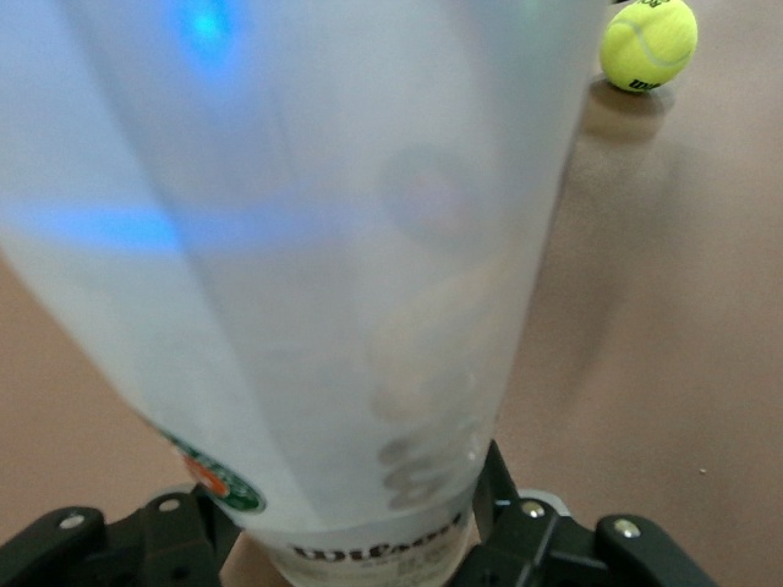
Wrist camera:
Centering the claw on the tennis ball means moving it 19.9 centimetres to the right and 23.4 centimetres up.
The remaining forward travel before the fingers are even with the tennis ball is 20.8 centimetres.
